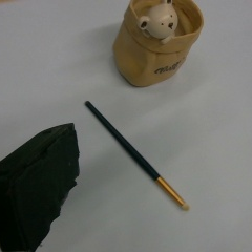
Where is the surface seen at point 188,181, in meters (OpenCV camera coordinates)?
(0.066, 0.058, 0.233)

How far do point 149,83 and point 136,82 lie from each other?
1.5cm

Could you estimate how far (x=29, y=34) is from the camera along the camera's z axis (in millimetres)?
274

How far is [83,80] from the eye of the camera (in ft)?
0.855

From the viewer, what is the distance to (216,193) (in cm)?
23.1

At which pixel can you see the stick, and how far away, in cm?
(134, 153), 23.2 cm

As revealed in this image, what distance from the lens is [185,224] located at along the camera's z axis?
21.6 centimetres

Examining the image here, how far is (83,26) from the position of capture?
29.0cm

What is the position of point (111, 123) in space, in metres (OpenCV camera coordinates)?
(-0.014, -0.003, 0.246)

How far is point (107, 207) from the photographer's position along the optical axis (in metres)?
0.213

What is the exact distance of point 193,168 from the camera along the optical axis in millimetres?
239

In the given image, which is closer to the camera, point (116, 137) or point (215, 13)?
point (116, 137)

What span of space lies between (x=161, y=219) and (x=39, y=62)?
20.6 cm

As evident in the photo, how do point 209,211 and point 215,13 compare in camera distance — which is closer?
point 209,211

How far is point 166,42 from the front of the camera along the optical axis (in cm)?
20.3

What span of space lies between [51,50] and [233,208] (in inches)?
10.36

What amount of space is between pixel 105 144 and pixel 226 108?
0.520 feet
